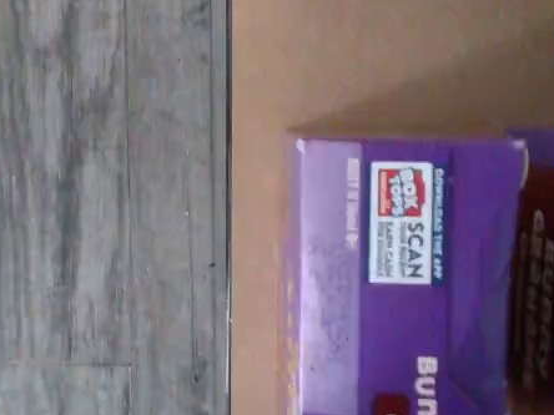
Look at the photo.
### Guess how far the tan board at (368, 29) is from the lens. Report lengths in cm. Round it. Number only.
35

### Find the depth of the surface at (210, 237). Report lengths in cm. Round it. Number only.
43

### Taking the surface at (247, 76) as the closer one, how much farther is the surface at (16, 264) (cm)? Round it. Number only.
8

### If you measured from the camera, would the surface at (99, 208) or the surface at (424, 337) be closer?
surface at (424, 337)

### Tell me the distance from the camera to the surface at (235, 182). Report lengths in cm. Round it. Number only.
36

### Say the depth of the surface at (414, 161). Report lengths in cm. Round it. Number only.
15

